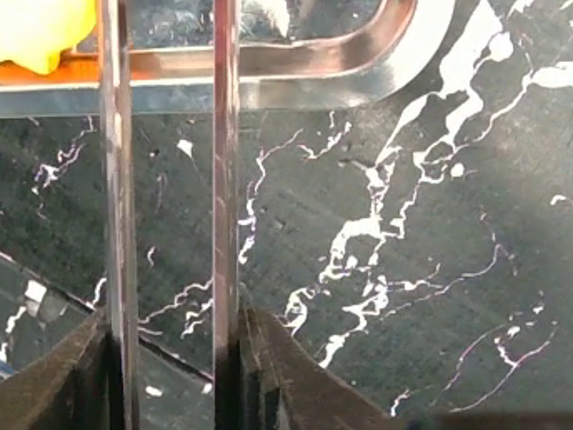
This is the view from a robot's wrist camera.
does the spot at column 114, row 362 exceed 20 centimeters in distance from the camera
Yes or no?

no

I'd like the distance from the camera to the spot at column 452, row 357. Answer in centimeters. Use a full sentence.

In camera coordinates, the spot at column 452, row 357 has a depth of 28 centimeters.

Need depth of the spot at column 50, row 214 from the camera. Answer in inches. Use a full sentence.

Looking through the camera, the spot at column 50, row 214 is about 11 inches away.

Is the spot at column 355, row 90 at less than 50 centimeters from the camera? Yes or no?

yes

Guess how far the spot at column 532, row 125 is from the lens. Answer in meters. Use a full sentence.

The estimated depth of the spot at column 532, row 125 from the camera is 0.23 meters.

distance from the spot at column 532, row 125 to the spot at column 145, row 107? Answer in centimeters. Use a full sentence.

The 3D distance between the spot at column 532, row 125 and the spot at column 145, row 107 comes to 13 centimeters.

